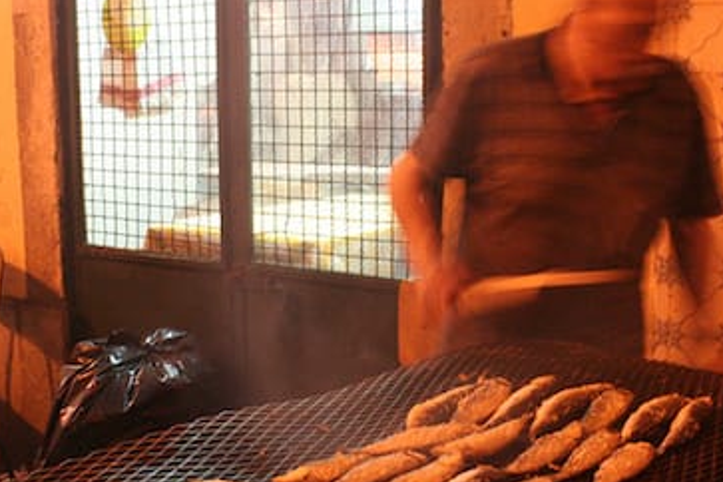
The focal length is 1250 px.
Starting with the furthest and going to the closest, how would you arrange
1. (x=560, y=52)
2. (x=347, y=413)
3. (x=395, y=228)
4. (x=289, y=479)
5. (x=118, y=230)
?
1. (x=118, y=230)
2. (x=395, y=228)
3. (x=560, y=52)
4. (x=347, y=413)
5. (x=289, y=479)

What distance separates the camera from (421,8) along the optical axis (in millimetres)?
5111

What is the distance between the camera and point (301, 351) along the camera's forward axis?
571 centimetres

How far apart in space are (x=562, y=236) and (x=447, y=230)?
108cm

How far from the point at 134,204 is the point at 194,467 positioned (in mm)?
3749

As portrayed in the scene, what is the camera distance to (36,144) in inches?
261

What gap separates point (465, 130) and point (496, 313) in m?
0.58

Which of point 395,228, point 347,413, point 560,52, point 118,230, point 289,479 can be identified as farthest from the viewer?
point 118,230

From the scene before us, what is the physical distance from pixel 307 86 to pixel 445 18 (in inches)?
32.7

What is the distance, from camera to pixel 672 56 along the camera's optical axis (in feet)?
14.1

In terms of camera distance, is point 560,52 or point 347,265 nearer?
point 560,52

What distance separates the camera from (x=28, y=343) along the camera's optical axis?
6.82 meters

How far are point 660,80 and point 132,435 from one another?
9.12 feet

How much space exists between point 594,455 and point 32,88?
4.54 meters

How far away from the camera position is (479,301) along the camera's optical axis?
391cm

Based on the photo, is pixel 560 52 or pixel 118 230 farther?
pixel 118 230

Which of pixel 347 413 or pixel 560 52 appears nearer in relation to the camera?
pixel 347 413

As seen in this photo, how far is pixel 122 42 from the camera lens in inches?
249

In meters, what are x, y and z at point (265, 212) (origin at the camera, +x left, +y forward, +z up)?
(0.45, 5.85, 0.13)

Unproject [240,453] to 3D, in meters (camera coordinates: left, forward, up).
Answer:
(0.29, 2.92, -0.50)

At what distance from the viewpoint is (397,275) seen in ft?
17.6

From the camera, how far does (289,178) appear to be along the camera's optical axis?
5713 mm

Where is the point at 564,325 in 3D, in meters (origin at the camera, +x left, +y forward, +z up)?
(-0.63, 3.87, -0.26)
